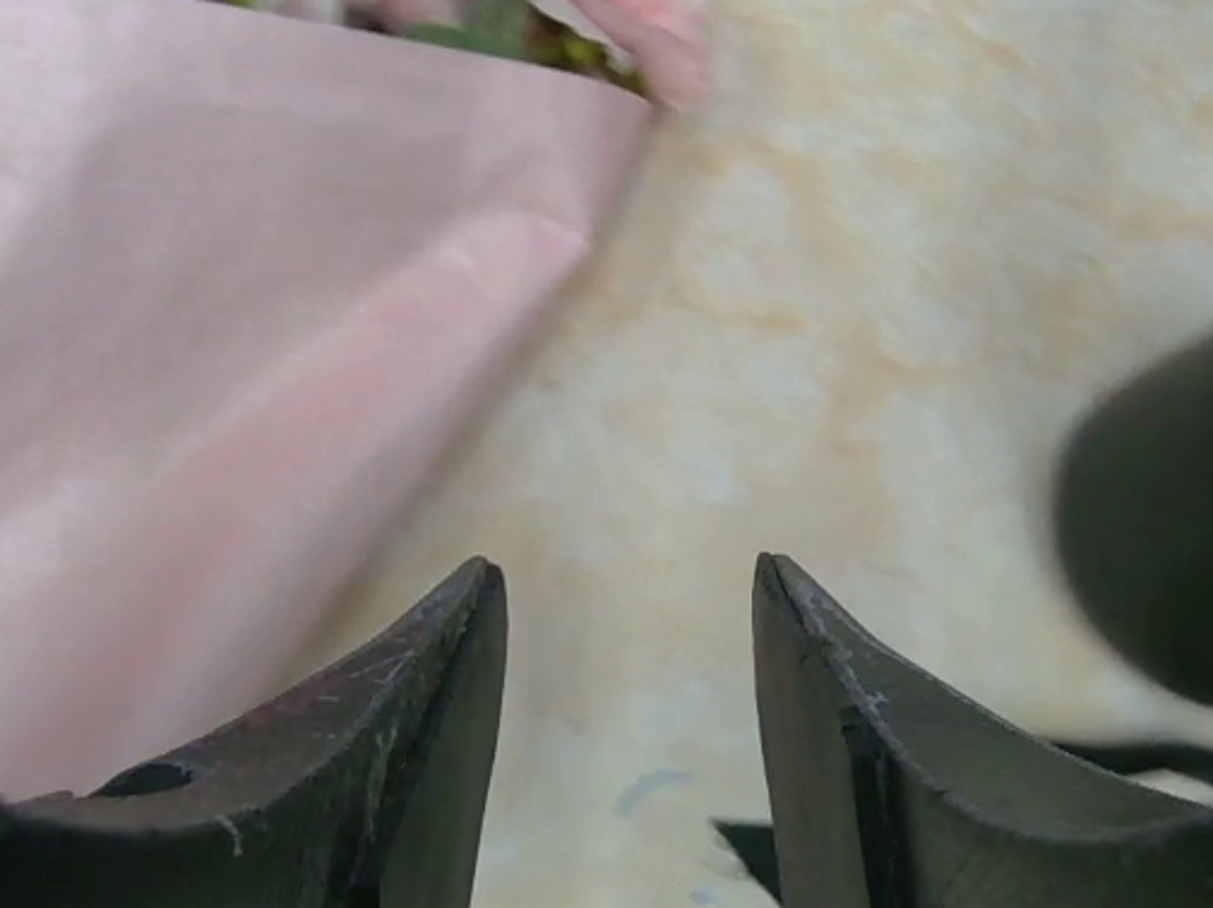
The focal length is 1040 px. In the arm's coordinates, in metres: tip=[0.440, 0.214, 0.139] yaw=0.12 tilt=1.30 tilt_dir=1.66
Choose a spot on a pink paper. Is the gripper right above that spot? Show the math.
Pink paper: at (106, 253)
Going straight down, the gripper lands at: (575, 713)
Error right in the picture ≈ -0.101 m
Error up in the picture ≈ 0.075 m
Picture right, in the arm's axes = (cos(yaw), sin(yaw)) = (cos(0.12), sin(0.12)) = (0.993, 0.120)
Picture up, in the arm's axes = (-sin(yaw), cos(yaw)) = (-0.120, 0.993)
Move = error right × picture right + error up × picture up = -0.101 × (0.993, 0.120) + 0.075 × (-0.120, 0.993) = (-0.109, 0.062) m
Goal = tip + move = (0.440, 0.214) + (-0.109, 0.062) = (0.331, 0.276) m
Length of the move = √((-0.109)² + 0.062²) = 0.125 m
Lined up (within 0.02 m)? 0.125 ≥ 0.02, so no
